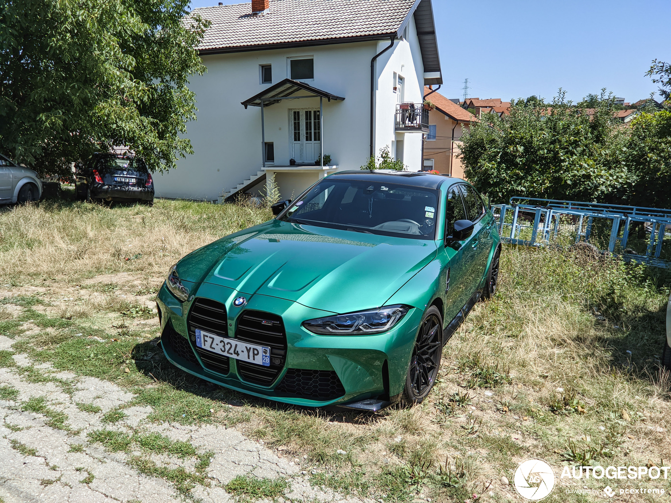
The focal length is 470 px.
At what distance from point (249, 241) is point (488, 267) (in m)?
3.16

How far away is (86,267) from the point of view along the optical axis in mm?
6759

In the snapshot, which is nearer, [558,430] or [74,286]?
[558,430]

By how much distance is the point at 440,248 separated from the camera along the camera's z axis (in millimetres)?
4031

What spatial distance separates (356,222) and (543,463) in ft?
7.95

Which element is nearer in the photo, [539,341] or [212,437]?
[212,437]

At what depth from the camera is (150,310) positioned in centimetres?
519

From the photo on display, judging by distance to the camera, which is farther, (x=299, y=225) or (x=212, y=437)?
(x=299, y=225)

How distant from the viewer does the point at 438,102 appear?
39.2 m

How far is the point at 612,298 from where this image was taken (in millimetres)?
5987

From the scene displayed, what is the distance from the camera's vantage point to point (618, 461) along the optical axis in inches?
120

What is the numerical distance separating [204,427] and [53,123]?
10.9m

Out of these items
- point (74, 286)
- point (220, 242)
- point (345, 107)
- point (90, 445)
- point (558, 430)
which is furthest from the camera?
point (345, 107)

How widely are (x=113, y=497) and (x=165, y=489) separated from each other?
0.82 ft

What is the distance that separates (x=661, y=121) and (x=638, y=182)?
2867 millimetres

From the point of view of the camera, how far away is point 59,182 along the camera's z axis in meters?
16.6

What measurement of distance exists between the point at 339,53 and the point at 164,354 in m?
18.2

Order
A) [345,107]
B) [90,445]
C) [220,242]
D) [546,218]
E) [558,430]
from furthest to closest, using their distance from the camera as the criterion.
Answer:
[345,107], [546,218], [220,242], [558,430], [90,445]

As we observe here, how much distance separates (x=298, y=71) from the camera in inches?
811

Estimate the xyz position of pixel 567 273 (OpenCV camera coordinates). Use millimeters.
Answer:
(3250, 312, 6628)

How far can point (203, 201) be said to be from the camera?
2111cm

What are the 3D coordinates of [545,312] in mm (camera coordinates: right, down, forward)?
(2427, 711, 5480)

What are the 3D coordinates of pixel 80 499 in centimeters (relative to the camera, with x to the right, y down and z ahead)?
(-130, 126, 241)
